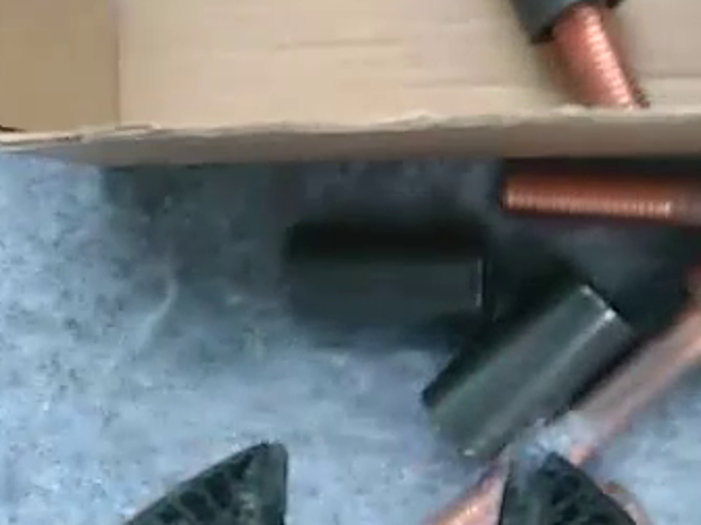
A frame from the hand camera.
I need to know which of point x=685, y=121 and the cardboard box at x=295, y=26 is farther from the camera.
cardboard box at x=295, y=26
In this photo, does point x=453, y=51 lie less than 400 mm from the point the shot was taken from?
yes
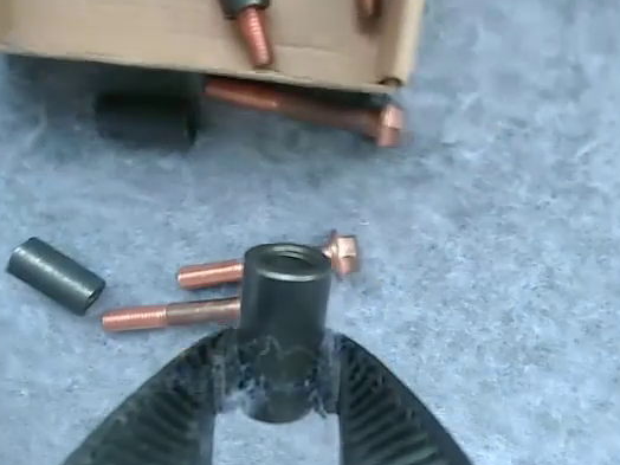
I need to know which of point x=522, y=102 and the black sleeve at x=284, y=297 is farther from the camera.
point x=522, y=102
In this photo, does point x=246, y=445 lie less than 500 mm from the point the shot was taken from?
yes
